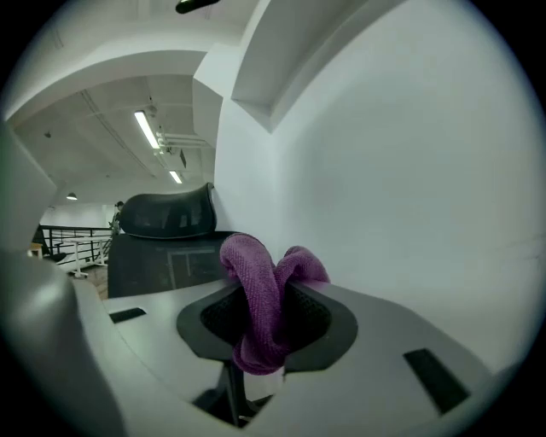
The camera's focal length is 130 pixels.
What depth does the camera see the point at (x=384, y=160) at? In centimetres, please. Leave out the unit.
13.0
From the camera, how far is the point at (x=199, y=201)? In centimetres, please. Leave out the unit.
32.5
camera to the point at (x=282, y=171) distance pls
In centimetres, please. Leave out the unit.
38.1
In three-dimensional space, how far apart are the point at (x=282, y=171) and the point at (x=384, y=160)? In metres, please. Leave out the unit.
0.282
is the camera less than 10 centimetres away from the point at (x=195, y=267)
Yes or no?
no
